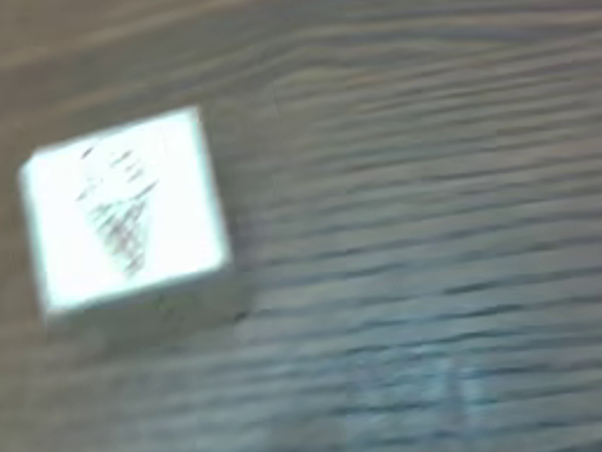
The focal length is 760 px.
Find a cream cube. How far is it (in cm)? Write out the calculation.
Location: (132, 256)
Edges: (33, 257), (222, 210)
Apparent size = √((222 − 33)² + (257 − 210)²) = 195 px
Physical size ≈ 3.2 cm
Depth = focal length × physical size / apparent size = 760 × 3.2 / 195 = 12.5 cm
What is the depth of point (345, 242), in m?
0.148
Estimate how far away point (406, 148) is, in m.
0.151
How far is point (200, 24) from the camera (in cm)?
16.7
